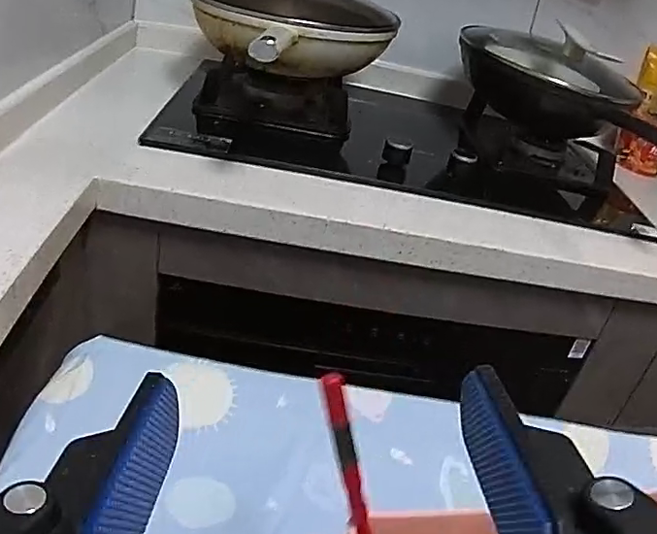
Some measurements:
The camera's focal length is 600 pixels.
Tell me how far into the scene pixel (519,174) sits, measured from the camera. 88.5 cm
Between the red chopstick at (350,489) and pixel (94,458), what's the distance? 16.6 cm
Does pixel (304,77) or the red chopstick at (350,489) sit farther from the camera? pixel (304,77)
